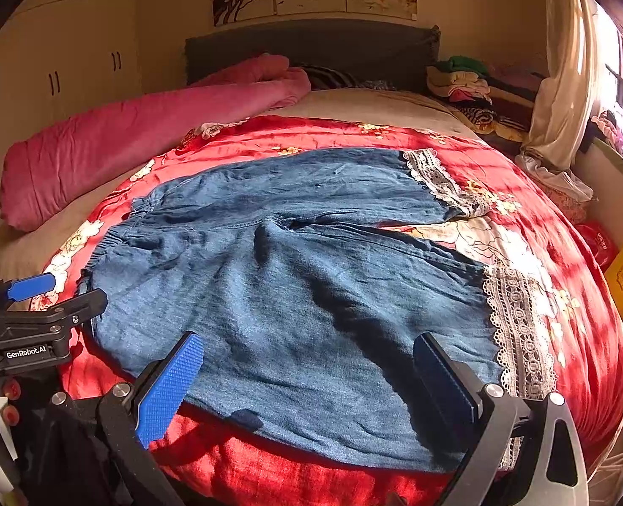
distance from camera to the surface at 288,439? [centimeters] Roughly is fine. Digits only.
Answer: 13
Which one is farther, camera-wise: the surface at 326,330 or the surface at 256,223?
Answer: surface at 256,223
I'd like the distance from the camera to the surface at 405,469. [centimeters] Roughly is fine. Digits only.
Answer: 12
